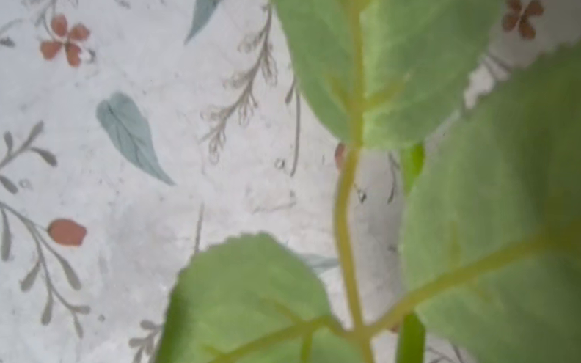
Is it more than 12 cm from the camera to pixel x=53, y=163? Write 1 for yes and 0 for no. 1
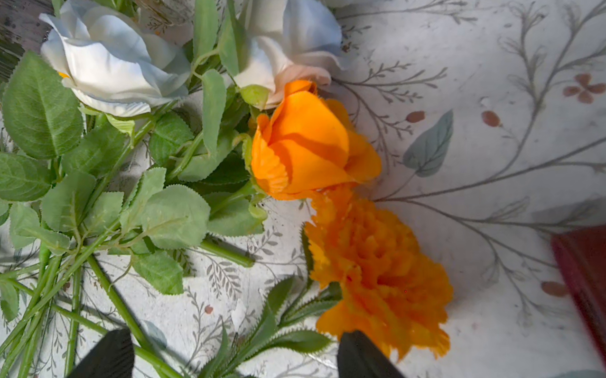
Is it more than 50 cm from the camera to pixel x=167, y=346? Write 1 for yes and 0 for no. 0
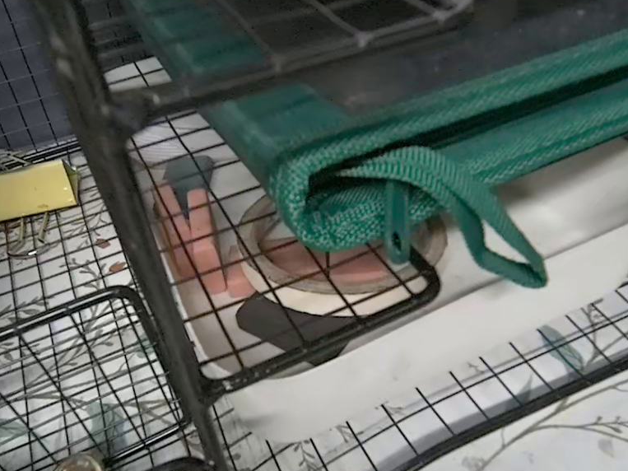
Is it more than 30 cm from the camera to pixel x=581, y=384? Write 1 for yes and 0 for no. 0
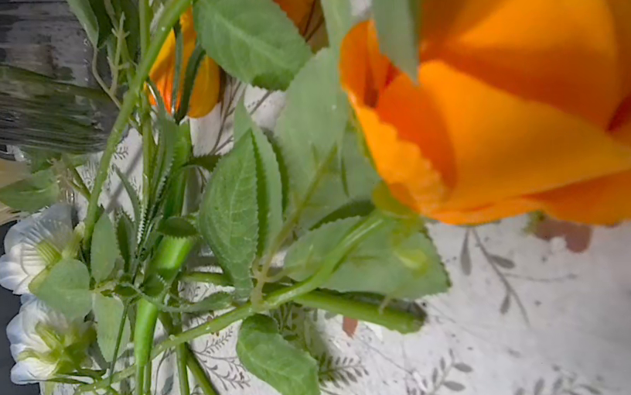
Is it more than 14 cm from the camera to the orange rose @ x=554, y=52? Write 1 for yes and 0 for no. 0
